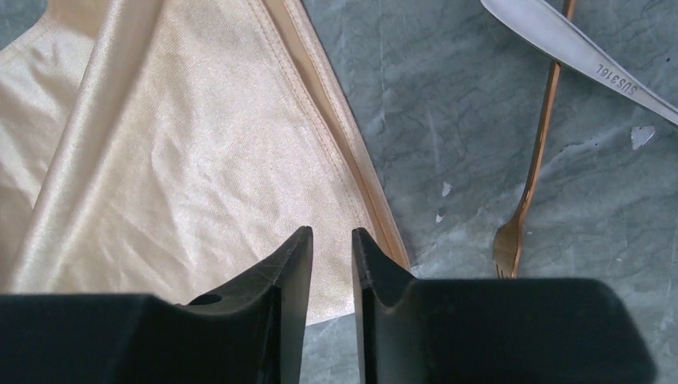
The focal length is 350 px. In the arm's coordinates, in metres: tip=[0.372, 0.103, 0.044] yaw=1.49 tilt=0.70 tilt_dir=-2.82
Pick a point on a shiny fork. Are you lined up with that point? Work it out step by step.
Shiny fork: pixel (507, 248)
Where the gripper would land, going straight down: (355, 211)
Error right in the image ≈ 0.074 m
Error up in the image ≈ -0.011 m
Image right, in the arm's axes = (cos(yaw), sin(yaw)) = (cos(1.49), sin(1.49)) = (0.081, 0.997)
Image up, in the arm's axes = (-sin(yaw), cos(yaw)) = (-0.997, 0.081)
Move = error right × image right + error up × image up = 0.074 × (0.081, 0.997) + (-0.011) × (-0.997, 0.081) = (0.017, 0.073) m
Target = tip + move = (0.372, 0.103) + (0.017, 0.073) = (0.389, 0.176) m
Distance to move = √(0.017² + 0.073²) = 0.075 m
Lined up (within 0.02 m)? 0.075 ≥ 0.02, so no
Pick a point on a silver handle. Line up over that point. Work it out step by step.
Silver handle: pixel (575, 54)
Where the gripper would land, going straight down: (355, 211)
Error right in the image ≈ 0.087 m
Error up in the image ≈ 0.072 m
Image right, in the arm's axes = (cos(yaw), sin(yaw)) = (cos(1.49), sin(1.49)) = (0.081, 0.997)
Image up, in the arm's axes = (-sin(yaw), cos(yaw)) = (-0.997, 0.081)
Move = error right × image right + error up × image up = 0.087 × (0.081, 0.997) + 0.072 × (-0.997, 0.081) = (-0.065, 0.093) m
Target = tip + move = (0.372, 0.103) + (-0.065, 0.093) = (0.307, 0.196) m
Distance to move = √((-0.065)² + 0.093²) = 0.113 m
Lined up before the move (within 0.02 m)? 0.113 ≥ 0.02, so no
